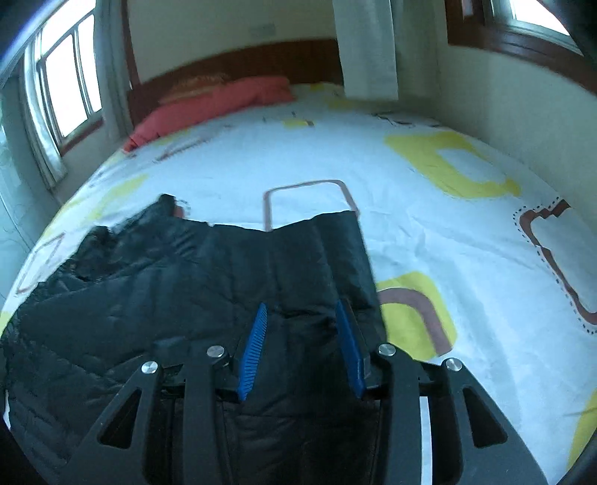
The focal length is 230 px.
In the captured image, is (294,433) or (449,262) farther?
(449,262)

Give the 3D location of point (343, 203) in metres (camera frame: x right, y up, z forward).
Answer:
(0.050, 0.055, 0.268)

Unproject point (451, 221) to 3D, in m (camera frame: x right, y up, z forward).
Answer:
(0.175, 0.034, 0.226)

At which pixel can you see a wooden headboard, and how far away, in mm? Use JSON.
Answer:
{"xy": [243, 60], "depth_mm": 1030}

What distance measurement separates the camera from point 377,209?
0.832ft

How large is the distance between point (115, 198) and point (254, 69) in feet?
3.914

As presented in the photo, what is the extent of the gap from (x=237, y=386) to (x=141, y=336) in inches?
5.80

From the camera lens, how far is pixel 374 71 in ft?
1.327

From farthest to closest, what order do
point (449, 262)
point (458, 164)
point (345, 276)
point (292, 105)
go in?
point (292, 105) > point (458, 164) > point (449, 262) > point (345, 276)

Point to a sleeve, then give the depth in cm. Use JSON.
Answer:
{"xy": [336, 246], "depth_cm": 16.9}

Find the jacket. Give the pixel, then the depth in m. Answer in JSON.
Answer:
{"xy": [168, 284], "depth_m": 0.194}

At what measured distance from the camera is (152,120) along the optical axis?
0.843 meters

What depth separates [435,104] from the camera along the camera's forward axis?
50.8 cm

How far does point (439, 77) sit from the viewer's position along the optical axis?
0.431 m

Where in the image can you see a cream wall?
(522, 112)

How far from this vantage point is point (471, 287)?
0.163m

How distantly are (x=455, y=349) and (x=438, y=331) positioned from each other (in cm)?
2.0

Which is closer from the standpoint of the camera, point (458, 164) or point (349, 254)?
point (349, 254)

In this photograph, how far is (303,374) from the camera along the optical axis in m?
0.127

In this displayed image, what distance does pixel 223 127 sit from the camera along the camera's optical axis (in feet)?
2.157

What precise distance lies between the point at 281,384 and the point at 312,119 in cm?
62.6
